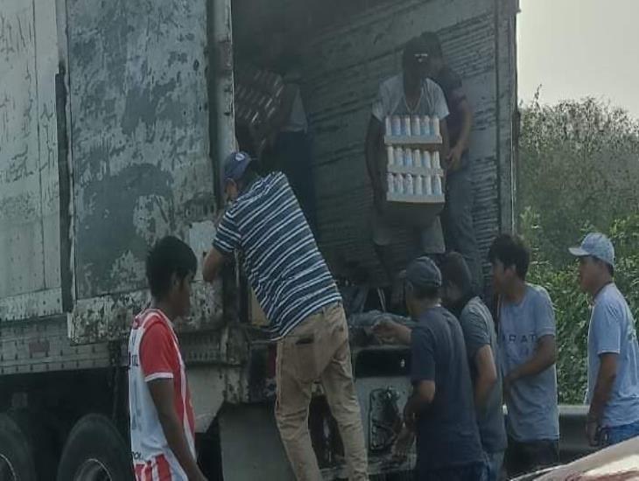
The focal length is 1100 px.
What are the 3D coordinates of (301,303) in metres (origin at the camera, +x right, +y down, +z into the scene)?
(-0.08, 0.28, 4.81)

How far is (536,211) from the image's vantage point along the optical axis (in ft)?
86.8

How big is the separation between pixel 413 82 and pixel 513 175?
0.78 metres

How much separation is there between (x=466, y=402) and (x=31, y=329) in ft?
9.05

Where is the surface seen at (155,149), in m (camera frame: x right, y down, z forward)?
(-0.77, -0.43, 5.17)

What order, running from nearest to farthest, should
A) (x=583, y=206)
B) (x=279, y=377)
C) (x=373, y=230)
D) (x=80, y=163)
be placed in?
(x=279, y=377) < (x=80, y=163) < (x=373, y=230) < (x=583, y=206)

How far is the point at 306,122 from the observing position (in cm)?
735

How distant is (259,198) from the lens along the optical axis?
4.81 meters

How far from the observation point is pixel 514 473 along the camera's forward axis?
565cm

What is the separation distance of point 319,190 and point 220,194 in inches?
99.5

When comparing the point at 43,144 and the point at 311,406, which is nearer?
the point at 311,406

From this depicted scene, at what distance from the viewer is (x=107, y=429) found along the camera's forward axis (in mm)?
5633

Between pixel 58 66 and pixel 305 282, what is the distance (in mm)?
1994

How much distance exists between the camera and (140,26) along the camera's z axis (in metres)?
5.27

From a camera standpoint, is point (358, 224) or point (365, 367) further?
point (358, 224)

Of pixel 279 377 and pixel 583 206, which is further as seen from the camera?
pixel 583 206

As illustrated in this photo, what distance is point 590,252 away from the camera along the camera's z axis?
532cm

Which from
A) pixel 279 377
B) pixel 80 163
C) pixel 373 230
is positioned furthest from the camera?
pixel 373 230

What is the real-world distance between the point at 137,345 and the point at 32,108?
2699 millimetres

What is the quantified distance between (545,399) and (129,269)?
2.14m

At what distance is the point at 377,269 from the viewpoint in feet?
22.5

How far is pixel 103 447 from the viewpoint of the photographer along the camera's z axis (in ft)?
18.5

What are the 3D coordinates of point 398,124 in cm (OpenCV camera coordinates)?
(45, -66, 631)
